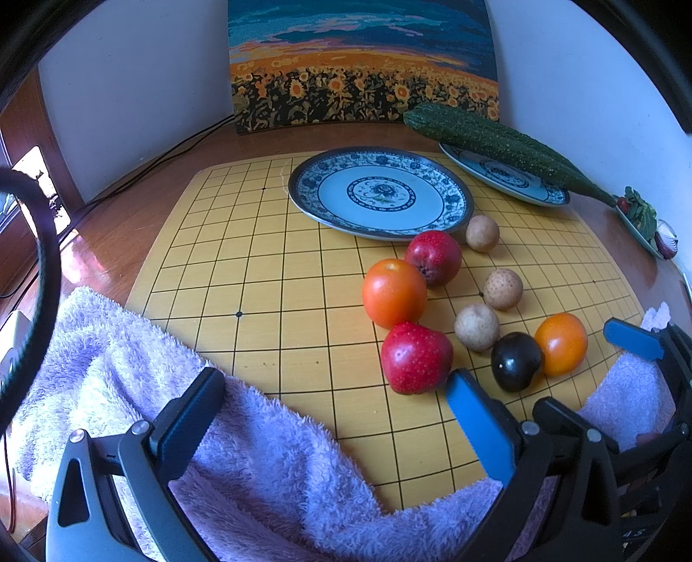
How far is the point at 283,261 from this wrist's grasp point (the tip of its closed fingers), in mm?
72

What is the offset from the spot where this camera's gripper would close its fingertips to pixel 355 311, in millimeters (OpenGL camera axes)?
(11, 26, -9)

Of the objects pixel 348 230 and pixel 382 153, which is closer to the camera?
pixel 348 230

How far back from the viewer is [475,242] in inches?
6.12

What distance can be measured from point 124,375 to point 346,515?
4.92 inches

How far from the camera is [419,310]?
4.50 inches

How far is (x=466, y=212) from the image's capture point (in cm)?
17.3

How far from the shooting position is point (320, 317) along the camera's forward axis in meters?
0.138

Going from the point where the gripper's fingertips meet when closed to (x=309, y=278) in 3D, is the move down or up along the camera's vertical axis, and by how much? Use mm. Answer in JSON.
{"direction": "up", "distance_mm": 44}

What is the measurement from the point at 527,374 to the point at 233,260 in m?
0.179

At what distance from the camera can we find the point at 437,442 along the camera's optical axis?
0.316 ft

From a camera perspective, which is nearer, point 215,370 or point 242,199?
point 215,370

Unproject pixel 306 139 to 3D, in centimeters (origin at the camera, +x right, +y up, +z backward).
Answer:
(-3.9, 21.2, -31.5)

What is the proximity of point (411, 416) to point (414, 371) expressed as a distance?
0.090ft

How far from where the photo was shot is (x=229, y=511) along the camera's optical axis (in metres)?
0.067

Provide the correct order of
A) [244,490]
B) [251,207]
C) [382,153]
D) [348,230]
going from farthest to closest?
1. [382,153]
2. [251,207]
3. [348,230]
4. [244,490]

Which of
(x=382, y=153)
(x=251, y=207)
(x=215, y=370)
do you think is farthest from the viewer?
(x=382, y=153)

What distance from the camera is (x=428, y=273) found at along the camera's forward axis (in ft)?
0.434

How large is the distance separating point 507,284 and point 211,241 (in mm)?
197

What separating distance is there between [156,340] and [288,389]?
7.6cm

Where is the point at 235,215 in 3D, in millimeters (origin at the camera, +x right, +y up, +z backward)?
(-80, 64, -197)

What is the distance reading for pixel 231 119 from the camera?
14.76 inches

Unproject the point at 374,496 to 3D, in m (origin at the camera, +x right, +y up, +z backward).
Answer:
(0.015, -0.076, -0.079)

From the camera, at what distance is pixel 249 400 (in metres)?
0.101

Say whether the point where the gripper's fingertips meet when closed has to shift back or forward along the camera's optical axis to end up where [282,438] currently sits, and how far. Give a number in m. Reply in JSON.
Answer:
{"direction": "back", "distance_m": 0.040}

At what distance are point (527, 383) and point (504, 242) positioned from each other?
0.124 m

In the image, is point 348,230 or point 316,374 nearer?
point 316,374
